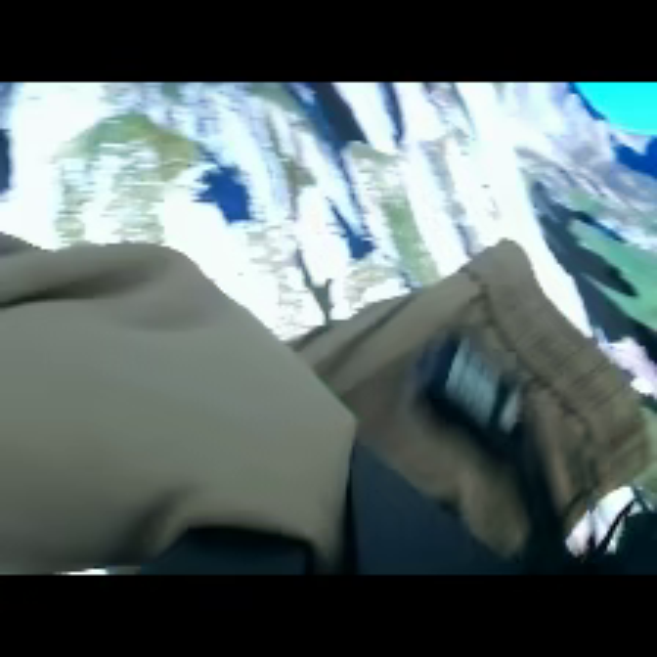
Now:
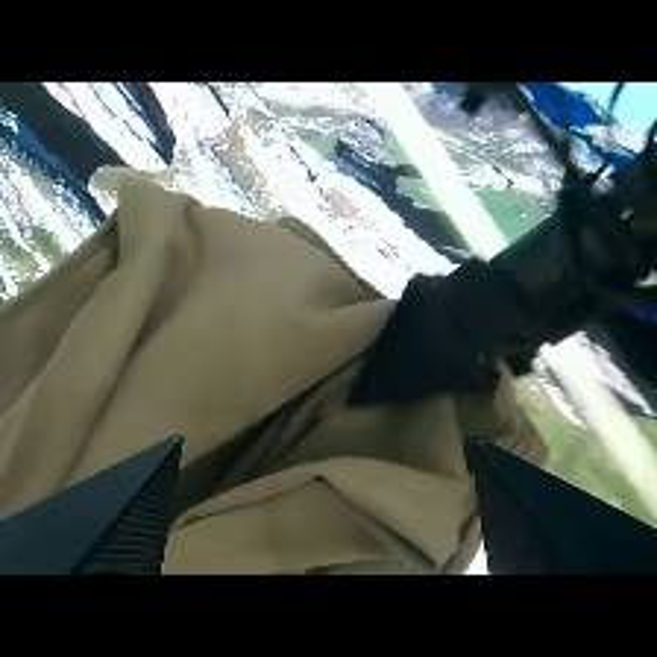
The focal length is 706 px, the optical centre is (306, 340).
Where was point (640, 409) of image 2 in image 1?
out of view
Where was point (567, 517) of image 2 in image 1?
on the gripper
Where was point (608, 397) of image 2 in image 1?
out of view
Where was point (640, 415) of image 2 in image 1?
out of view
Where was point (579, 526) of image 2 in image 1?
on the gripper
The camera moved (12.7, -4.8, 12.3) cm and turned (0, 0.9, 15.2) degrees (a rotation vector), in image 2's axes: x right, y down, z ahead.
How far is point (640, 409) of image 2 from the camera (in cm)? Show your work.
Same point in image 1: out of view, so can't triangulate
Estimated depth ≈ 46.1 cm
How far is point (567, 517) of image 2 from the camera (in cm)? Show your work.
Same point in image 1: it moves with the camera, so can't triangulate
Estimated depth ≈ 9.3 cm
